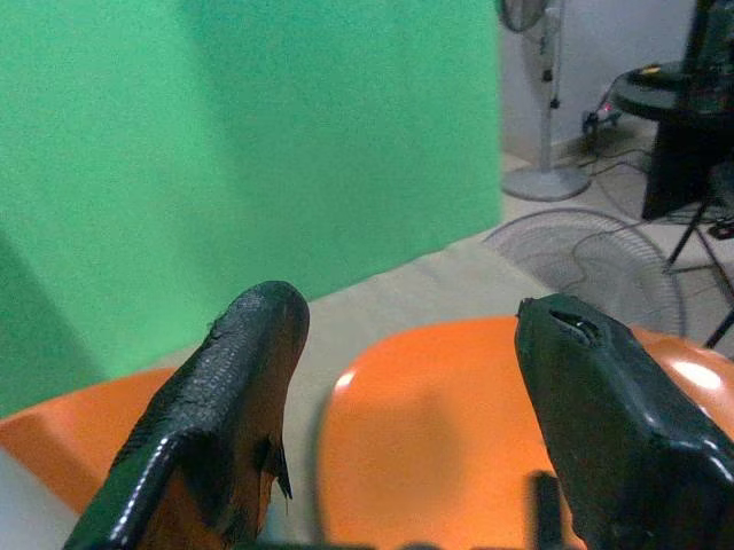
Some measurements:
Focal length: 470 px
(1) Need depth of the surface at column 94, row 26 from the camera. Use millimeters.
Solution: 264
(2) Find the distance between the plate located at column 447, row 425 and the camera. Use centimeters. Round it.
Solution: 27
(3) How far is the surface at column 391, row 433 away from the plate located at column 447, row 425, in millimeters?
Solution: 33
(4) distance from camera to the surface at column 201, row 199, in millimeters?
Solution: 330
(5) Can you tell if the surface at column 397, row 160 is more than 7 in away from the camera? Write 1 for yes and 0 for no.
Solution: 1
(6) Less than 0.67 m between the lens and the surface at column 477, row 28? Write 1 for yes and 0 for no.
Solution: 1
